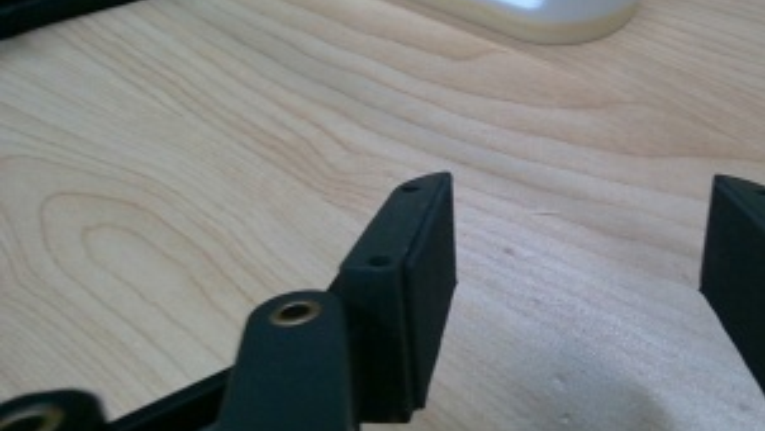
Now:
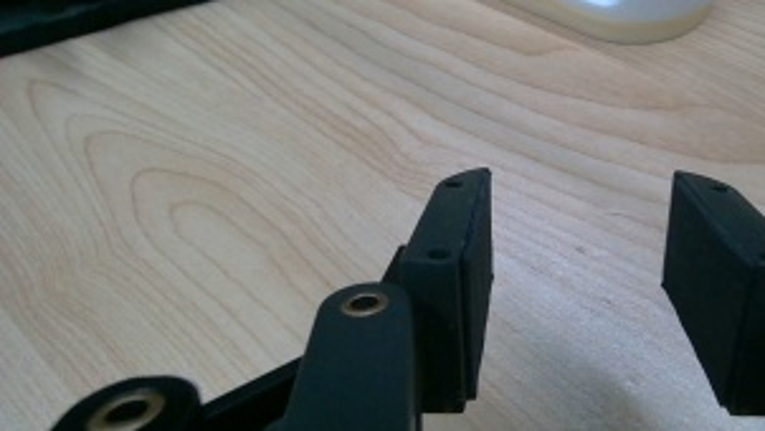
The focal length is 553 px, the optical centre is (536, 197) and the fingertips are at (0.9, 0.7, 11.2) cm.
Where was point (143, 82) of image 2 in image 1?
[53, 102]
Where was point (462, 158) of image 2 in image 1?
[390, 165]
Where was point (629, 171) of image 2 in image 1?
[557, 170]
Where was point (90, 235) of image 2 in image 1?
out of view
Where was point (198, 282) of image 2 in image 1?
[113, 307]
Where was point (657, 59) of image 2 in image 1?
[585, 59]
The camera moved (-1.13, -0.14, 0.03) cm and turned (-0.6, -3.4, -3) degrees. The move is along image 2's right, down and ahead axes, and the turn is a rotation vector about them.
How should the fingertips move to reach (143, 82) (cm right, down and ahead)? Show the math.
Match in image 1: (53, 102)
Lens distortion: small
With the camera's turn undone = (53, 102) rotated by (0.6, 3.4, 3) degrees = (113, 77)
Disparity in x = 113 − 143 = -30 px
Pixels from centre = 113 − 536 = -423 px
Depth = (focal length × move right − pixels from centre × move ahead) / disparity = (553 × (-1.13) − (-423) × 0.03) / (-30) = (-624.89 − (-12.69)) / (-30) = -612.2 / (-30) = 20.4 cm
Right of the camera ≈ -14.7 cm
Down from the camera ≈ -4.3 cm
From the fingertips = (right, down, depth) − fingertips = (-14.7, -4.3, 20.4) − (0.9, 0.7, 11.2) = (-15.6, -5.0, 9.2) cm
Is that point where the fingertips would close? no
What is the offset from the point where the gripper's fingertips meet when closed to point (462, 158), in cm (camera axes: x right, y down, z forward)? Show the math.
Match in image 1: (390, 165)
Lens distortion: small
With the camera's turn undone = (390, 165) rotated by (0.6, 3.4, 3) degrees = (426, 153)
Disparity in x = 426 − 462 = -36 px
Pixels from centre = 426 − 536 = -110 px
Depth = (focal length × move right − pixels from centre × move ahead) / disparity = (553 × (-1.13) − (-110) × 0.03) / (-36) = (-624.89 − (-3.3)) / (-36) = -621.59 / (-36) = 17.3 cm
Right of the camera = (x − centre x) × depth / focal length = (462 − 536) × 17.3 / 553 = -2.3 cm
Down from the camera = (y − centre y) × depth / focal length = (158 − 197) × 17.3 / 553 = -1.2 cm
From the fingertips = (right, down, depth) − fingertips = (-2.3, -1.2, 17.3) − (0.9, 0.7, 11.2) = (-3.2, -1.9, 6.1) cm
Is that point where the fingertips would close? no
